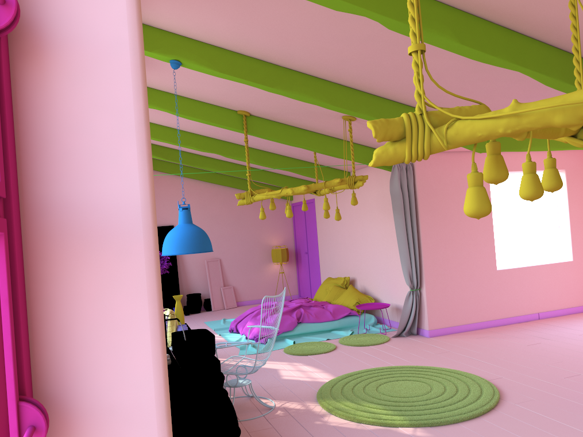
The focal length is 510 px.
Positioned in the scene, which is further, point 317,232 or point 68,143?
point 317,232

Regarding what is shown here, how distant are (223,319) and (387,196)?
4.60 metres

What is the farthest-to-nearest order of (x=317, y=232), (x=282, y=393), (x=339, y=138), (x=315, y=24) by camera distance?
(x=317, y=232)
(x=339, y=138)
(x=282, y=393)
(x=315, y=24)

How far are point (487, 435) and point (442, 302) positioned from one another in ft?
13.0

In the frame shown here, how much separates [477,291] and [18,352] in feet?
27.7

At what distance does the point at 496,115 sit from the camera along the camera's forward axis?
69.9 inches

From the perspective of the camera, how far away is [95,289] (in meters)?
0.80

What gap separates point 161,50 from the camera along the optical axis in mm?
5189

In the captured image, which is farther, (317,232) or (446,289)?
(317,232)

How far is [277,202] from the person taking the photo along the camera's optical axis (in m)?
13.6

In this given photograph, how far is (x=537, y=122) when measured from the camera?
1.72 metres

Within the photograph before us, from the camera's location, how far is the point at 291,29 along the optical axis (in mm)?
4731

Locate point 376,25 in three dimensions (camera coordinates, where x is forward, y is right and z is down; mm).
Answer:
(4396, 730, -1657)

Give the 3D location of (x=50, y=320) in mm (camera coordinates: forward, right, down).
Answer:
(776, -368, 155)

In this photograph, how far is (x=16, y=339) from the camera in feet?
2.34

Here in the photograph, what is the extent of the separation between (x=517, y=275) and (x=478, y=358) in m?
2.62

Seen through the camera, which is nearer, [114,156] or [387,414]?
[114,156]

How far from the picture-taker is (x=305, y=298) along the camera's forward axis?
34.6 feet

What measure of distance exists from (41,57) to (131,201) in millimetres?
259

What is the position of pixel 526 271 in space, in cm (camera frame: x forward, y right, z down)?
(869, 403, 91)

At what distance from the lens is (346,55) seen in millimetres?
5077

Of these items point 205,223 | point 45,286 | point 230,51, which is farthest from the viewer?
point 205,223

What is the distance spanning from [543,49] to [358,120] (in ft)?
9.94
